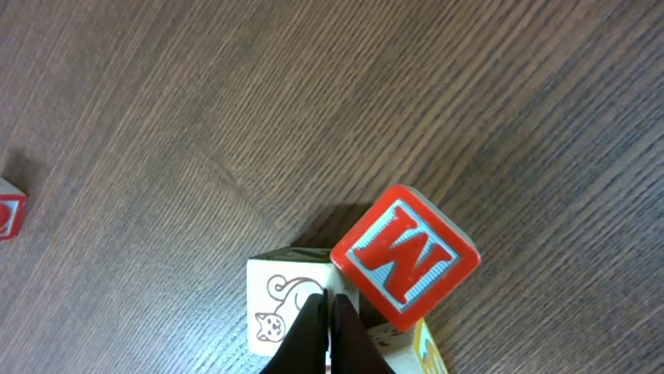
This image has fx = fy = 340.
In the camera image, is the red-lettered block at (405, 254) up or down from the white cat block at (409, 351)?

Up

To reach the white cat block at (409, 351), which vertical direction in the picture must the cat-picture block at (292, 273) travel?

Down

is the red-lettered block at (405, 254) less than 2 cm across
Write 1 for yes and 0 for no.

0

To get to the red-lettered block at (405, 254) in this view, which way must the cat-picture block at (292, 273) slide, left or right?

Right

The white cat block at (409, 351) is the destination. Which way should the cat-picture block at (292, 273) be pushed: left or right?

Right

